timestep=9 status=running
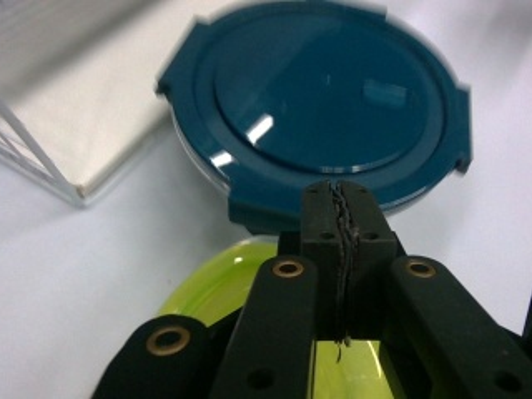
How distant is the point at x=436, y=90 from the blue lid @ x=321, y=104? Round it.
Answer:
0.06 m
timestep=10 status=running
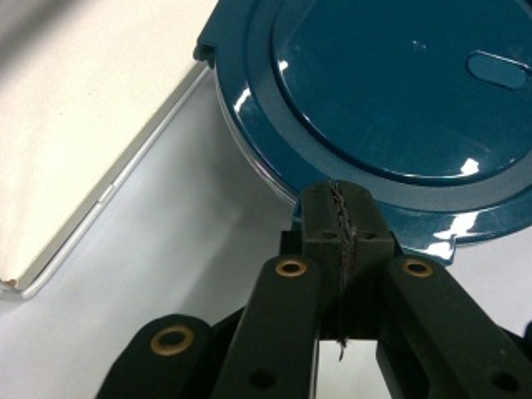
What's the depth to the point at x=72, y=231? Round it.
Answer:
0.17 m
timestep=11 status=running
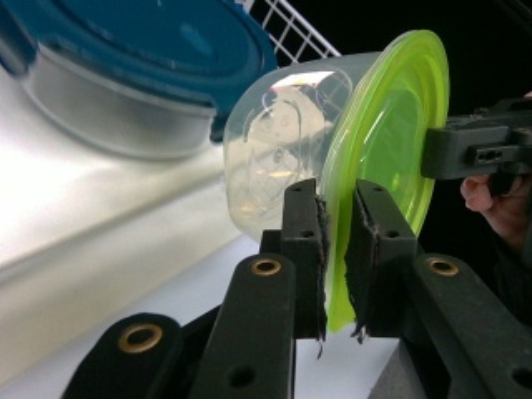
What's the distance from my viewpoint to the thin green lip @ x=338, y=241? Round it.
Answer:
0.11 m
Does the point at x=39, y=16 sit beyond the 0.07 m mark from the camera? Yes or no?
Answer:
Yes
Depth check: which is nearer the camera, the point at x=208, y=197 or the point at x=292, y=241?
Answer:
The point at x=292, y=241
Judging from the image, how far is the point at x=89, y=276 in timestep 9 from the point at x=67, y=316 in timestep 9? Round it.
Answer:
0.02 m
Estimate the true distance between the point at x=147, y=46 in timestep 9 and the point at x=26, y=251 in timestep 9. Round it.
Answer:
0.15 m
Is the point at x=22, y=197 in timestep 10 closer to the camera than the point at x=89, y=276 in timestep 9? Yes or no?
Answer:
Yes
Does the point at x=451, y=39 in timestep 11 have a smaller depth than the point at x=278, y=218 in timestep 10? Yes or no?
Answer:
No
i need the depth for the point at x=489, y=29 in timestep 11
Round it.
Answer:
0.94 m
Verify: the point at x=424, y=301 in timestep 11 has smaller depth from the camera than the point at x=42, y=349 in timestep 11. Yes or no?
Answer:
Yes
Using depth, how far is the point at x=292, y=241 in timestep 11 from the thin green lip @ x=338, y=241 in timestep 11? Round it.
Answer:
0.03 m
